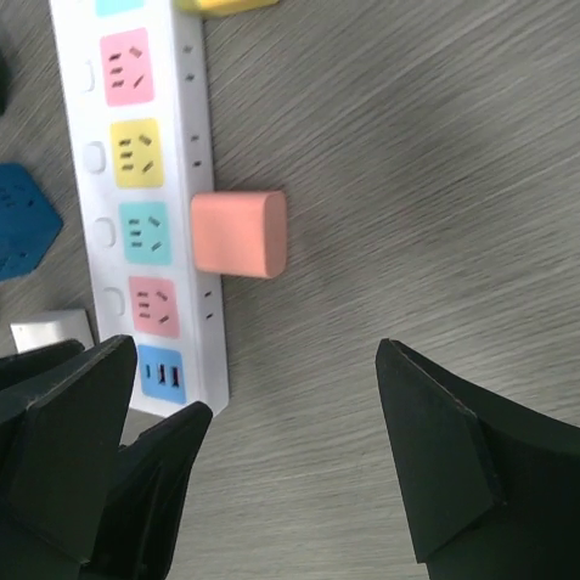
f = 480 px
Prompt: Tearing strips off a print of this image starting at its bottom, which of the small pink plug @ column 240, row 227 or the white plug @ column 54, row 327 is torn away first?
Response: The white plug.

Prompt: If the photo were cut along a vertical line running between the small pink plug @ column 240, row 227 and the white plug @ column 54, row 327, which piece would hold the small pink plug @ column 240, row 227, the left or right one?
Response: Right.

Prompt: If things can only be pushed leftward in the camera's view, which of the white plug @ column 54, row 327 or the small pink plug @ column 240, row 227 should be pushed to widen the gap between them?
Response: The white plug.

